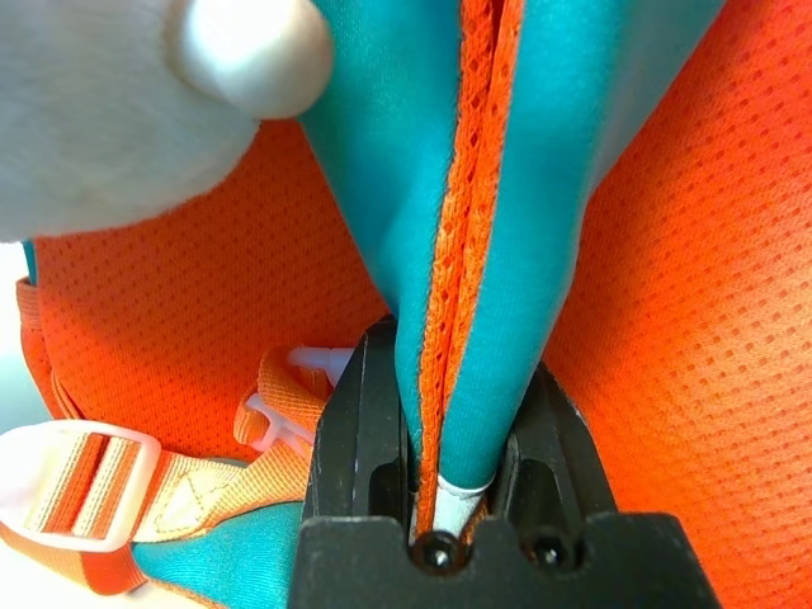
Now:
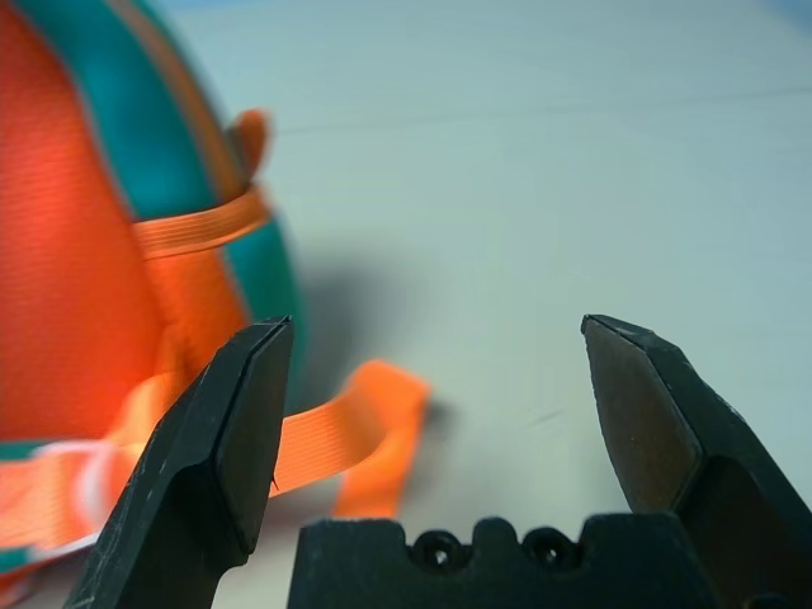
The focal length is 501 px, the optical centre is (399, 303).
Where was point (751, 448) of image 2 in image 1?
on the gripper
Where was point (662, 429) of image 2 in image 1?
on the gripper
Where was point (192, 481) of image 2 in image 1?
on the gripper
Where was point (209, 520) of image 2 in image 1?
on the gripper
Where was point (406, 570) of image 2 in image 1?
on the gripper
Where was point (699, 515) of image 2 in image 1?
on the gripper
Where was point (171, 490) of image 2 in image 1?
on the gripper
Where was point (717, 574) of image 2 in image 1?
on the gripper
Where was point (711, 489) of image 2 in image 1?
on the gripper
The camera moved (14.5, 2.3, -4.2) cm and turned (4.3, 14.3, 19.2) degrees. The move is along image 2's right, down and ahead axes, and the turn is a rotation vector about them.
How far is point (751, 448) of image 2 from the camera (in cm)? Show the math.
Same point in image 1: it moves with the camera, so can't triangulate
Depth ≈ 7.5 cm
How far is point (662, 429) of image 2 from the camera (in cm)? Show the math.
Same point in image 1: it moves with the camera, so can't triangulate
Depth ≈ 8.8 cm
